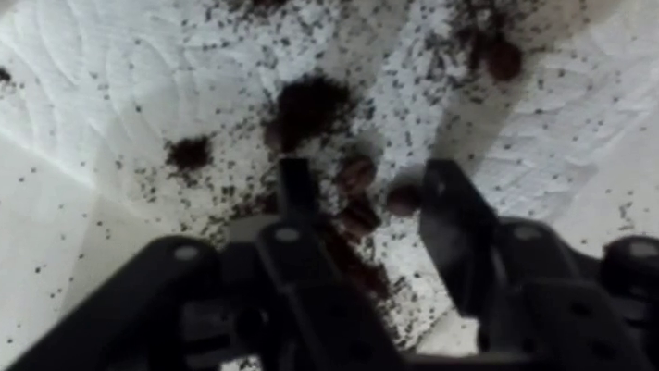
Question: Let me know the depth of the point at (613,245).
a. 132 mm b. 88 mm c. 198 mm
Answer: a.

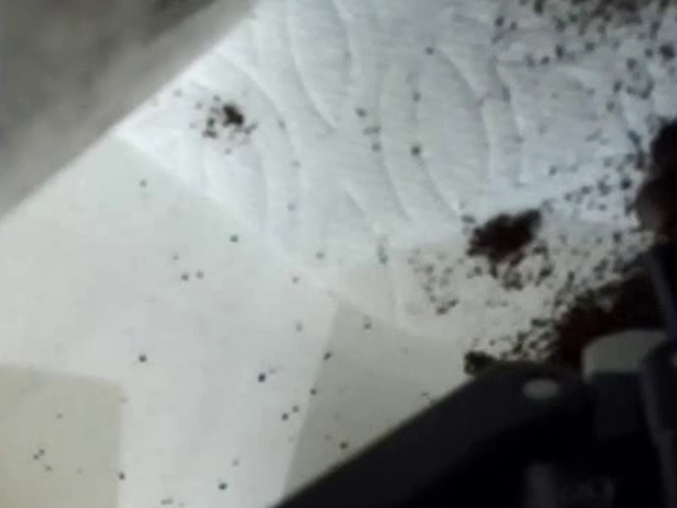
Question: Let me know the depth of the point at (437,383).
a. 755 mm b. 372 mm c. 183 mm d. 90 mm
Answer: c.

